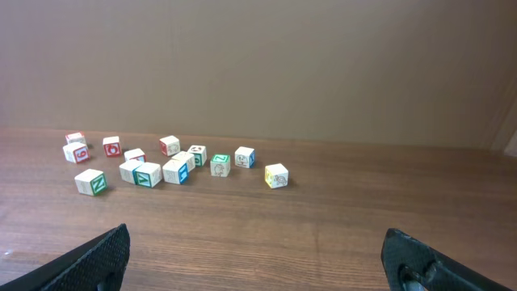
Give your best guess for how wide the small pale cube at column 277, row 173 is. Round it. 4 cm.
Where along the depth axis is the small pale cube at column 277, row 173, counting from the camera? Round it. 44 cm.
